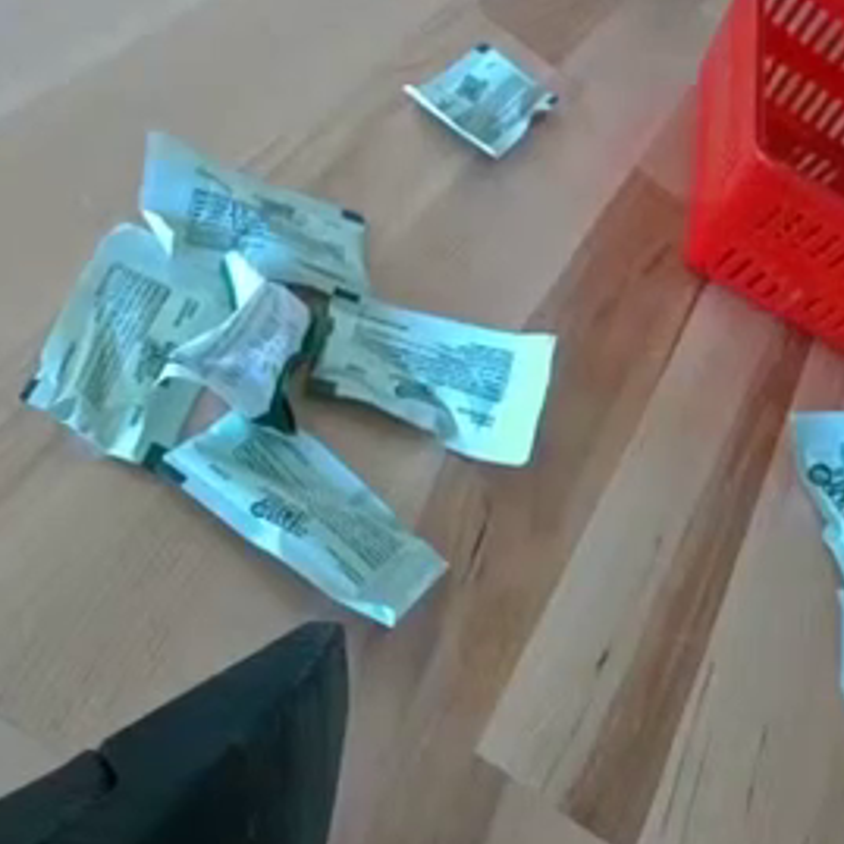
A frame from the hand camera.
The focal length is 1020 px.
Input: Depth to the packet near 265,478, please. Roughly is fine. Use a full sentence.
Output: Measured from the camera, the packet near 265,478 is 23 centimeters away.
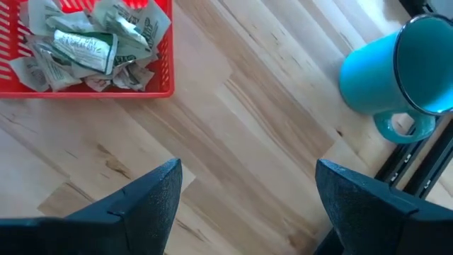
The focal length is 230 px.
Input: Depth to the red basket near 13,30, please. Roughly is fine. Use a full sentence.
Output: Measured from the camera, the red basket near 13,30 is 21 centimeters away.
